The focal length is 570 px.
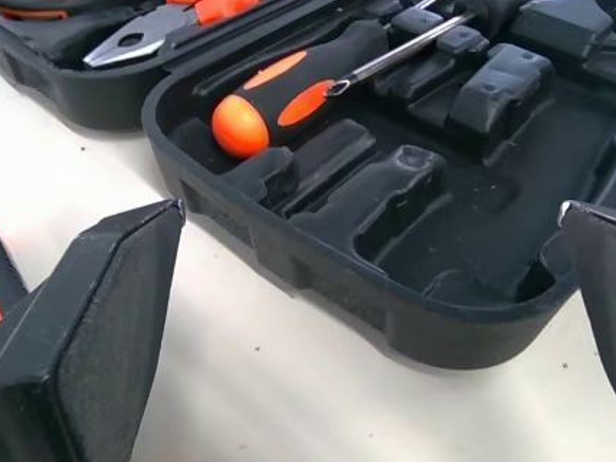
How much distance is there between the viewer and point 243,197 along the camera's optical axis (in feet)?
0.516

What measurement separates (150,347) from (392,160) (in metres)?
0.104

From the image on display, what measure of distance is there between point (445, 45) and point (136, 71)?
4.58 inches

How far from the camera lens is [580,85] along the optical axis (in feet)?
0.742

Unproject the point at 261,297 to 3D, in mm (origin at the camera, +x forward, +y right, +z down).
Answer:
(169, -14, 19)

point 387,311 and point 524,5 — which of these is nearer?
point 387,311

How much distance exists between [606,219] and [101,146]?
0.182 m

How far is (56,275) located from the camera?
72 millimetres

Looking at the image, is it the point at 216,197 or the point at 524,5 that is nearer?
the point at 216,197

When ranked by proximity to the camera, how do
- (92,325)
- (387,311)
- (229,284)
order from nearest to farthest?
1. (92,325)
2. (387,311)
3. (229,284)

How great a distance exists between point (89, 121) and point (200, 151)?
50 mm

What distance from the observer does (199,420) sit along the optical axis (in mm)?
143

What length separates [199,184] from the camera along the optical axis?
16.4 cm

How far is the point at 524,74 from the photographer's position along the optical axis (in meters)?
0.200

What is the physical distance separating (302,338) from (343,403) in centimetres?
2.2

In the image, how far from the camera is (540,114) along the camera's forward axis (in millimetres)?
215

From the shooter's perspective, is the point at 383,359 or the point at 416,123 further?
the point at 416,123

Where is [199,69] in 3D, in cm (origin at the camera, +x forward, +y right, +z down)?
(19.6, -3.8, -5.6)

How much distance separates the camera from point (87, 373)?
0.066 meters

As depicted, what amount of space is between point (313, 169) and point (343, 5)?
9.4 centimetres

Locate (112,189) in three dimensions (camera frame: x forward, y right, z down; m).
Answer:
(0.201, -0.068, -0.015)

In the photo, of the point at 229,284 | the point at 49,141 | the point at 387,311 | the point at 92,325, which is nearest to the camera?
the point at 92,325

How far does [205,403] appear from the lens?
0.145 metres
